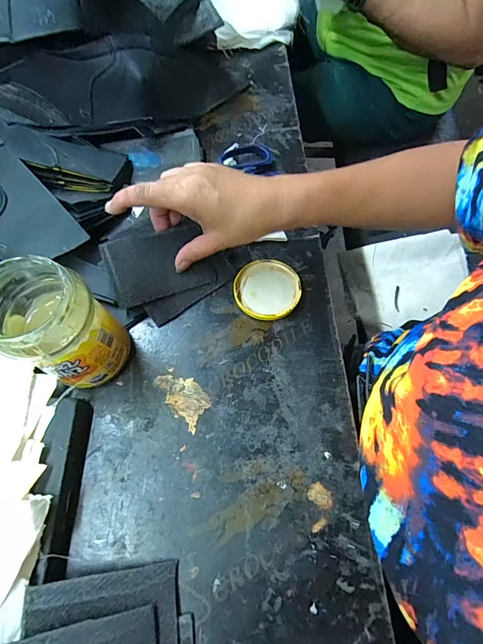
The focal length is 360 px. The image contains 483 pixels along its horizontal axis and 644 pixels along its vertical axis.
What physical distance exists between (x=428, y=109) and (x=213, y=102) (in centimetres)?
46.7

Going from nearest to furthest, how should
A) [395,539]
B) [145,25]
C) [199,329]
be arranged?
1. [395,539]
2. [199,329]
3. [145,25]

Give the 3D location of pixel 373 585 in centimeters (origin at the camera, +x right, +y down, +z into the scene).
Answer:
(10.9, 21.6, 28.6)

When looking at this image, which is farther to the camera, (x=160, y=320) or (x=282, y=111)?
(x=282, y=111)

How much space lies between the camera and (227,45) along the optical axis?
1.824 ft

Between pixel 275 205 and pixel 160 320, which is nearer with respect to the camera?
pixel 275 205

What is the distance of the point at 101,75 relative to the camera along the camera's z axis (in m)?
0.423

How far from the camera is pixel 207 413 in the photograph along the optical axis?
349 mm

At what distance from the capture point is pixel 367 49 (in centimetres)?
65.2

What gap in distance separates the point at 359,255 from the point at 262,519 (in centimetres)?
49.1

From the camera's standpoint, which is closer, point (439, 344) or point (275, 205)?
point (439, 344)

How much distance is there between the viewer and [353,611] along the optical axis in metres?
0.280

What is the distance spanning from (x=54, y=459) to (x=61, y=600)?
0.104 meters

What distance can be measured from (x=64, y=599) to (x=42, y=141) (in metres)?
0.438

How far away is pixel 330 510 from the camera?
1.013 feet

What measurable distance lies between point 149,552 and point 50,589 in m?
0.073

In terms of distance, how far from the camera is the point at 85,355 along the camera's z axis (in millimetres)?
304

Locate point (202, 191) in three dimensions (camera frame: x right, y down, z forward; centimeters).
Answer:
(-3.4, -11.5, 31.7)

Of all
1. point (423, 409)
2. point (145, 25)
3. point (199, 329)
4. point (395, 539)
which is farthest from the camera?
point (145, 25)

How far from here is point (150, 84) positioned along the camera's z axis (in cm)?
43.7

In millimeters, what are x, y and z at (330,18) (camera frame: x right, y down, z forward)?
(166, -559, 659)

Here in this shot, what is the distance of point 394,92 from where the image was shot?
0.683 meters

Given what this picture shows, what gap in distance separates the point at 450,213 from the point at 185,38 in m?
0.395
